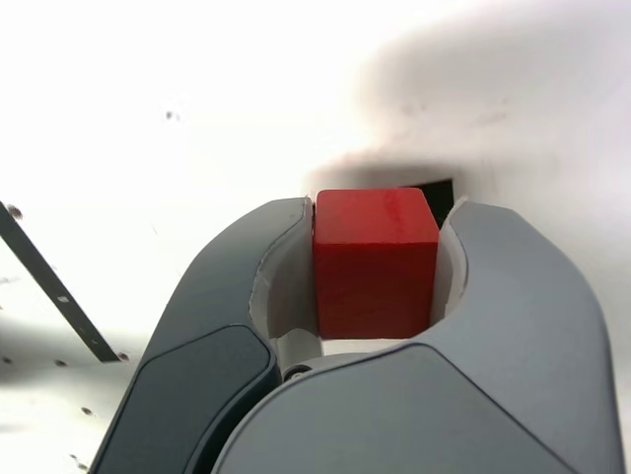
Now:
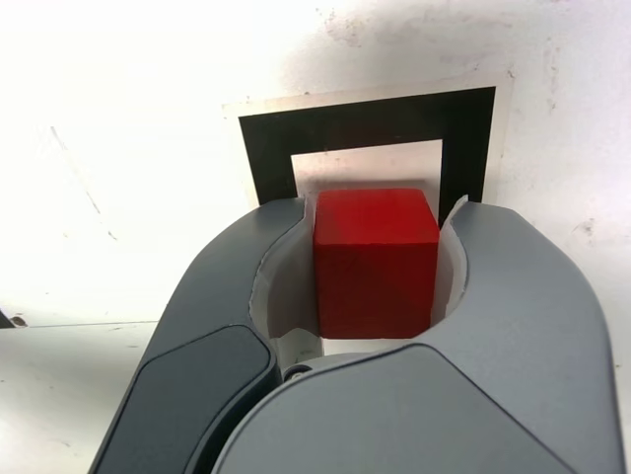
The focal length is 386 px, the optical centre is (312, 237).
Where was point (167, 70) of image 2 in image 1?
[225, 185]
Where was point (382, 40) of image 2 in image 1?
[367, 158]
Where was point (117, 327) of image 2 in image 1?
hidden
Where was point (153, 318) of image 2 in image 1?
hidden
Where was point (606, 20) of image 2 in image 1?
[521, 134]
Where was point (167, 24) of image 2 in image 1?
[225, 159]
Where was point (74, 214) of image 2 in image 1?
[164, 279]
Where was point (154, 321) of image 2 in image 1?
hidden
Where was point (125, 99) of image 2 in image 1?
[199, 204]
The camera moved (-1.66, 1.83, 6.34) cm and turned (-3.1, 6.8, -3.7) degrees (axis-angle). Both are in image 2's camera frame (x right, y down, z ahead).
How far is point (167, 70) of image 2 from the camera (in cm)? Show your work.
In image 1: (225, 185)
Lens distortion: small
Corrected for the turn = (225, 185) rotated by (3.1, -6.8, 3.7) degrees = (179, 154)
Shift in y = 154 - 70 = 84 px
Pixels from centre = 154 - 237 = -83 px
Depth = (focal length * move down - pixels from centre * move ahead) / shift = (386 * 1.83 - (-83) * 6.34) / 84 = (706.38 - (-526.22)) / 84 = 1232.6 / 84 = 14.7 cm
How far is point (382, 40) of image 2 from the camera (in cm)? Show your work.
In image 1: (367, 158)
Lens distortion: small
Corrected for the turn = (367, 158) rotated by (3.1, -6.8, 3.7) degrees = (327, 139)
Shift in y = 139 - 40 = 99 px
Pixels from centre = 139 - 237 = -98 px
Depth = (focal length * move down - pixels from centre * move ahead) / shift = (386 * 1.83 - (-98) * 6.34) / 99 = (706.38 - (-621.32)) / 99 = 1327.7 / 99 = 13.4 cm
